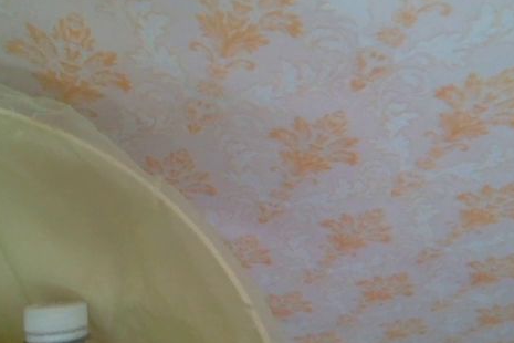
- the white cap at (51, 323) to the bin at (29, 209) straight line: 0.063 m
